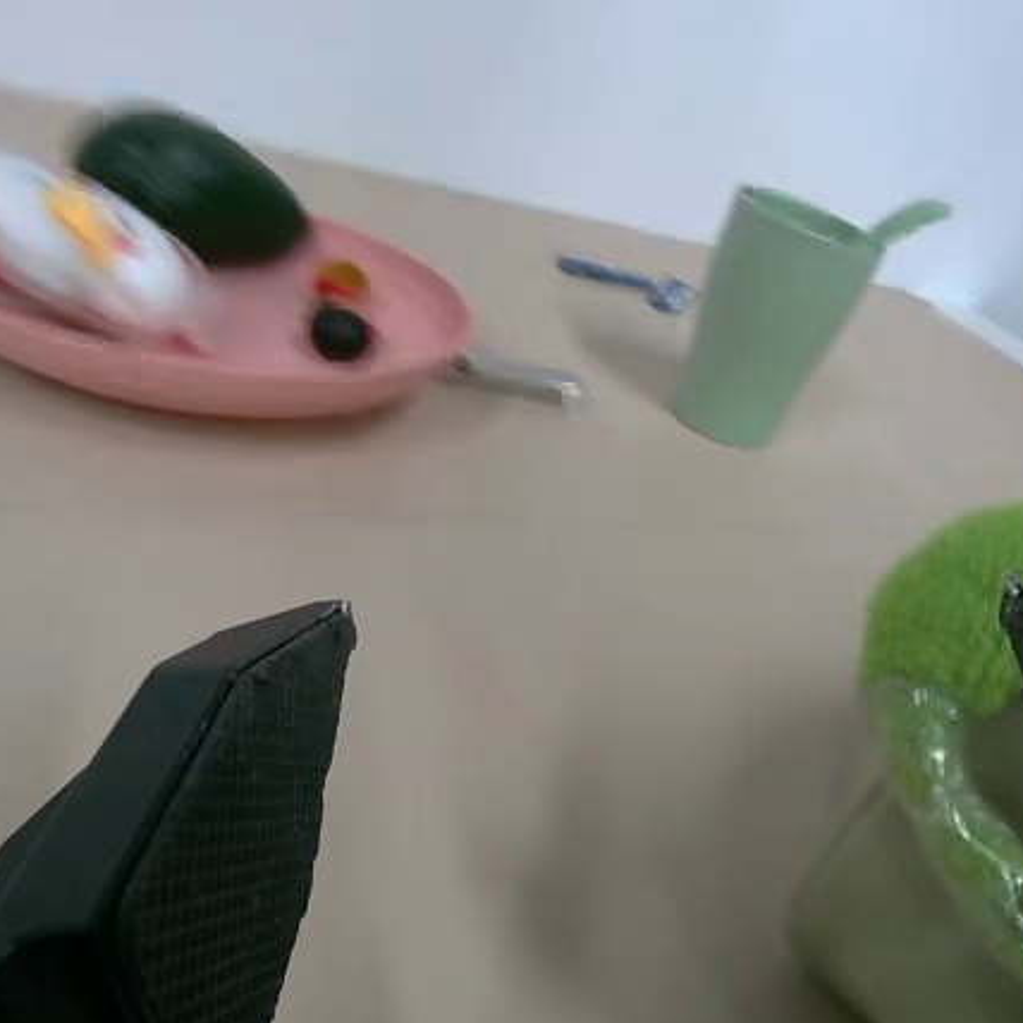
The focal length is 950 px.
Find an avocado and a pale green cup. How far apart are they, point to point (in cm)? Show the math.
Avocado: at (166, 161), depth ≈ 36.7 cm
Pale green cup: at (787, 276), depth ≈ 39.9 cm
Gap in the image plane ≈ 25.2 cm
Depth gap = 39.9 − 36.7 = 3.2 cm
Distance = √(gap in the image plane² + depth gap²) = √(25.2² + 3.2²) = 25.4 cm
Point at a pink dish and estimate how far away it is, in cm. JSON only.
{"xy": [261, 299], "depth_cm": 38.8}
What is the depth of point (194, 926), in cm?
6.5
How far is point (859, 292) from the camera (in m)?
0.42
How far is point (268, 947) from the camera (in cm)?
7.7
